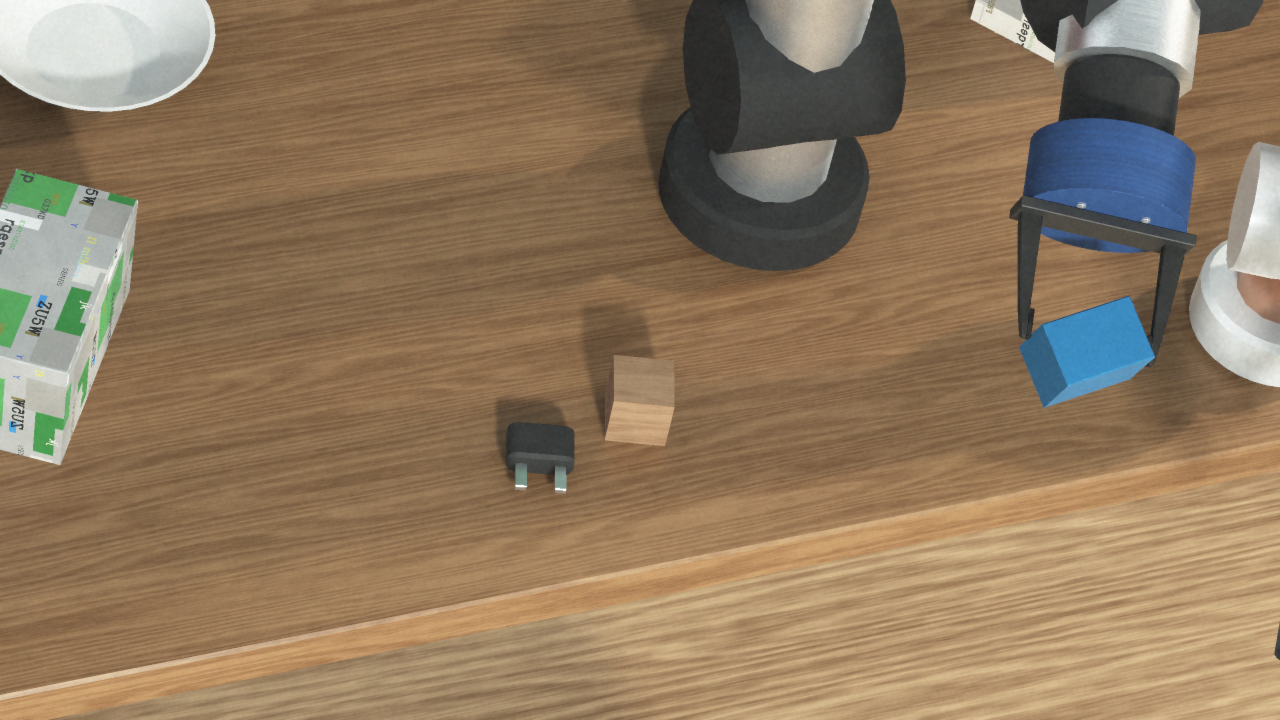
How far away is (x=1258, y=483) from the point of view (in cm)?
322.5

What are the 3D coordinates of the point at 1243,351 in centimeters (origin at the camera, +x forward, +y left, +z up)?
(243.3, -35.2, 0.5)

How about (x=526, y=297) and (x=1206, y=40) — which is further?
(x=1206, y=40)

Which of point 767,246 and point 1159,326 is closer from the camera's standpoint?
point 1159,326

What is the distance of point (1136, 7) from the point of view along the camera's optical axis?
209.6cm

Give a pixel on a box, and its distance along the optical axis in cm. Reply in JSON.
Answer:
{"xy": [57, 304], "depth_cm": 224.5}

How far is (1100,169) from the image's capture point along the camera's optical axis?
6.762 feet

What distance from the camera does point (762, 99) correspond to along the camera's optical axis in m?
2.350

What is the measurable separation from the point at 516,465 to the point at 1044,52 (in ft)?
1.647

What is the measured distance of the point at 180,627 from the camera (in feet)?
7.256

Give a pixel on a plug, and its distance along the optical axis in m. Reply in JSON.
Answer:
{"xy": [540, 452], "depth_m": 2.308}

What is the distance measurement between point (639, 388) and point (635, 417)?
0.054 ft

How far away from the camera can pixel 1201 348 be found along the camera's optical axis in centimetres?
246.2

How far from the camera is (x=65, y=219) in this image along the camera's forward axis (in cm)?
228.6

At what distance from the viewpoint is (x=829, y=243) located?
2445 millimetres

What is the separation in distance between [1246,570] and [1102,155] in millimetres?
1155

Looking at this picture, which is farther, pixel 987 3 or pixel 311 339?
pixel 987 3

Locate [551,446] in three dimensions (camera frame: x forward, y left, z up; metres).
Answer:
(2.312, 0.049, -0.048)

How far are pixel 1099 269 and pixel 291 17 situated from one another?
510mm
